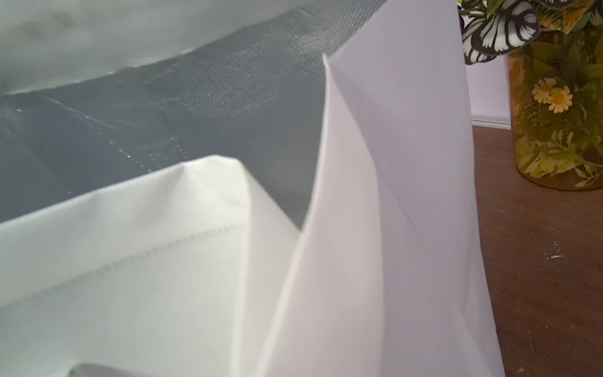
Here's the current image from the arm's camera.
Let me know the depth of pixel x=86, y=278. 5 in
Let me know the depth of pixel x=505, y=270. 12 in
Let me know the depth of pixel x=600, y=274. 10 in
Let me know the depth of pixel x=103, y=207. 5 in
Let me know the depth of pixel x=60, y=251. 5 in
